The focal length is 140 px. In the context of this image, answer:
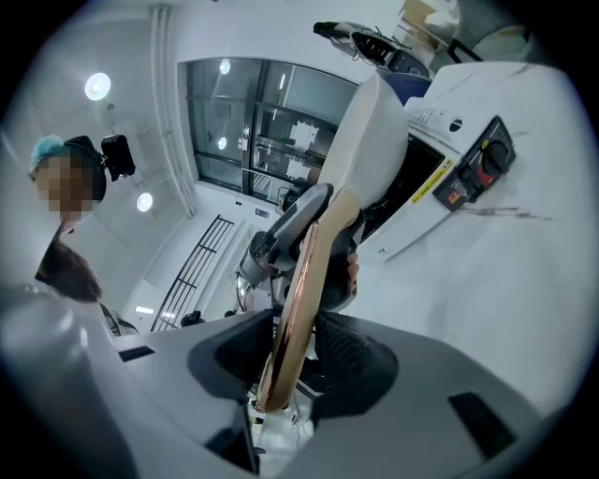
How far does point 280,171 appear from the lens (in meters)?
3.367

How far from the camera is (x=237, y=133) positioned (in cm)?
274.7

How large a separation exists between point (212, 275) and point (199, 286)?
49.5 centimetres

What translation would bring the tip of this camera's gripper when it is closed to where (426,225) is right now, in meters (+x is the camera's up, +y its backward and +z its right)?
(0.078, -0.076, 0.221)

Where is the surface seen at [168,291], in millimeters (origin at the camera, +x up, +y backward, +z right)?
(-1510, -3238, -3791)

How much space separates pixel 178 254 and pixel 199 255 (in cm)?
76.7

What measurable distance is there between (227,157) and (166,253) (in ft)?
11.982

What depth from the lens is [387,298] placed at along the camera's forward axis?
0.243m

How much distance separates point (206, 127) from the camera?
2.672 meters

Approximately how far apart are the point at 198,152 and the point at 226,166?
971 mm

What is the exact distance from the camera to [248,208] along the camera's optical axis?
4.222 metres

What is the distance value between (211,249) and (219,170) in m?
2.503

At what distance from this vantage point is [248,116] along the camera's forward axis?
90.96 inches

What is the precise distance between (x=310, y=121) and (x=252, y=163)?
177.6cm

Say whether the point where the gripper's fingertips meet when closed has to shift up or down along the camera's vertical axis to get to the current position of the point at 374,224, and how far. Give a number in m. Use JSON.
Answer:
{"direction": "up", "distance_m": 0.086}

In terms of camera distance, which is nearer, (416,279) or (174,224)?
(416,279)

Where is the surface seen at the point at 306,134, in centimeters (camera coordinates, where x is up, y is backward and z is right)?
(220.8, -250.4, 22.1)

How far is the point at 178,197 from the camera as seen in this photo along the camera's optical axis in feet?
13.665

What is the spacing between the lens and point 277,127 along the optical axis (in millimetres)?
2495

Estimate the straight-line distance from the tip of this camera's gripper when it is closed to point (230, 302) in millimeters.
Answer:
5657

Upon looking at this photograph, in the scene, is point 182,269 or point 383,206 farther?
point 182,269

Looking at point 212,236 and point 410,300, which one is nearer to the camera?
point 410,300

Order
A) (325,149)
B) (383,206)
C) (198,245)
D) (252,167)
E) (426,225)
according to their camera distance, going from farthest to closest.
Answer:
(198,245)
(252,167)
(325,149)
(383,206)
(426,225)

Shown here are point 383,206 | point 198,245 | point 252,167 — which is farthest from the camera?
point 198,245

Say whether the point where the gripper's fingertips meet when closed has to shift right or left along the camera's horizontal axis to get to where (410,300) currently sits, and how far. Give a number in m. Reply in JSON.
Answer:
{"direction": "right", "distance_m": 0.202}

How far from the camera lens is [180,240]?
13.219ft

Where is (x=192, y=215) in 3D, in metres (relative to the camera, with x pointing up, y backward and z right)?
(0.958, -4.589, -3.900)
